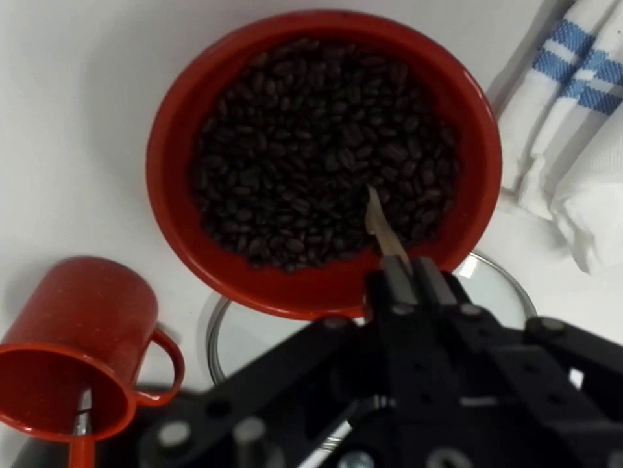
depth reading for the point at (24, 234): 31.1 cm
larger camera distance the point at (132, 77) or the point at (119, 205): the point at (119, 205)
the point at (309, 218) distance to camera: 26.7 cm
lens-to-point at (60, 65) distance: 24.7 cm
